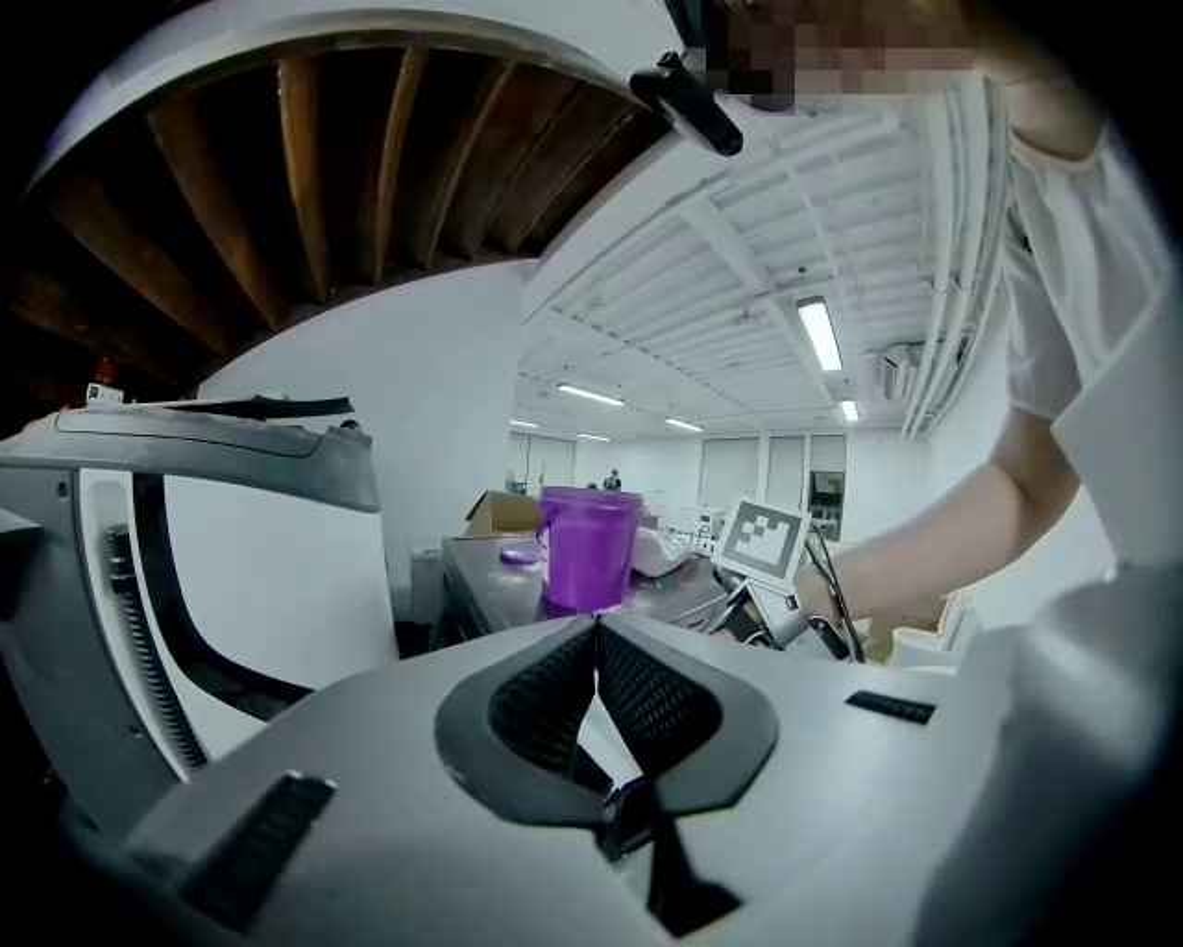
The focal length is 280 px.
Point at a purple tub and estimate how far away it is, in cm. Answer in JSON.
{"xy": [588, 546], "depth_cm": 36.7}
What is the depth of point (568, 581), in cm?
37.5
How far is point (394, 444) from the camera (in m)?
1.323
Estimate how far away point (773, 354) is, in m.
2.681
